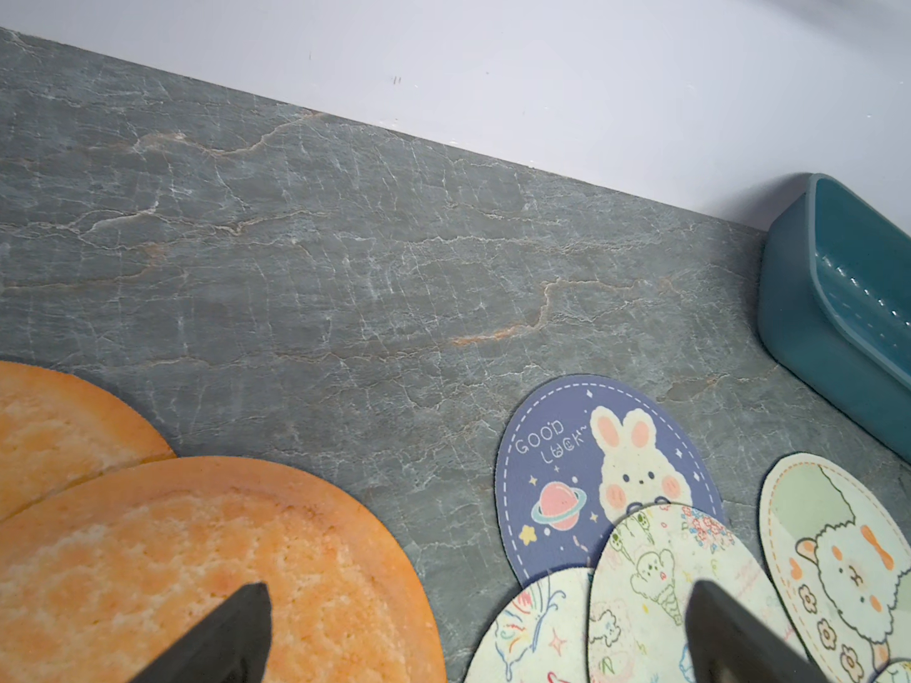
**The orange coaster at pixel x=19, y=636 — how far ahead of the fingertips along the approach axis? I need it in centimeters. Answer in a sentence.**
The fingertips would draw even with the orange coaster at pixel x=19, y=636 after a forward move of 3.7 centimeters.

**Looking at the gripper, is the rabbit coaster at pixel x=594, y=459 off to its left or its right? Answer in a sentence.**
To center on the rabbit coaster at pixel x=594, y=459, the arm must translate right.

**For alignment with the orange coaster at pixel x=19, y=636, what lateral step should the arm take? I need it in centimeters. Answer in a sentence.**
The left-right offset of the orange coaster at pixel x=19, y=636 with respect to the end effector is 17.0 centimeters to the left.

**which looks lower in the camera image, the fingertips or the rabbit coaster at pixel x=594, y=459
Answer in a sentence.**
In the camera image, the fingertips appear lower than the rabbit coaster at pixel x=594, y=459.

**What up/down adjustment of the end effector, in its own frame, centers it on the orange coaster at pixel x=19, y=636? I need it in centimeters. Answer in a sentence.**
The up/down move of the end effector in its own frame that lines it up with the orange coaster at pixel x=19, y=636 is 6.8 centimeters down.

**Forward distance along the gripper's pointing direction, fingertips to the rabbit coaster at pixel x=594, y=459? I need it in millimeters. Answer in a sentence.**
The approach depth from the fingertips to the rabbit coaster at pixel x=594, y=459 is about 170 millimeters.

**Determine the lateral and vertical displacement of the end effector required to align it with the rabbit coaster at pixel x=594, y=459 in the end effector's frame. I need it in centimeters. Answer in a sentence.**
In gripper coordinates, pointing the fingers straight at the rabbit coaster at pixel x=594, y=459 calls for a shift of 8.9 centimeters to the right and 9.4 centimeters down.

